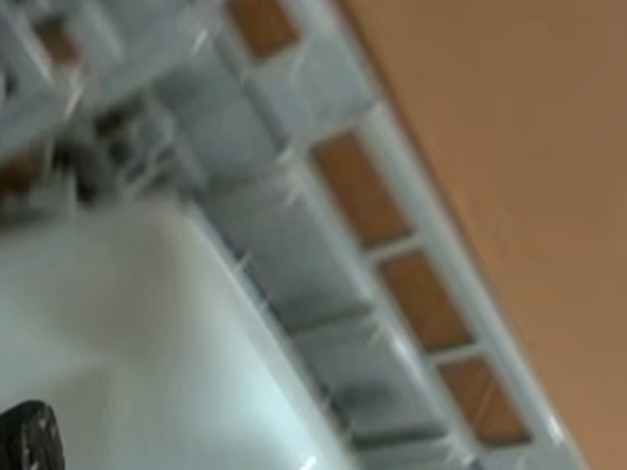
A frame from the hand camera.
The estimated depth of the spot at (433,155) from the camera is 49.1 cm.
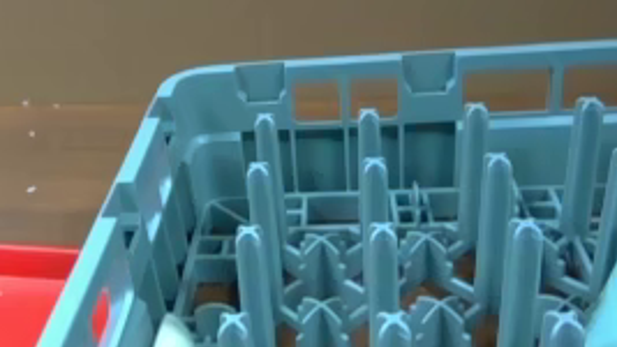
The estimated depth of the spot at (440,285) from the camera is 38.6 cm.
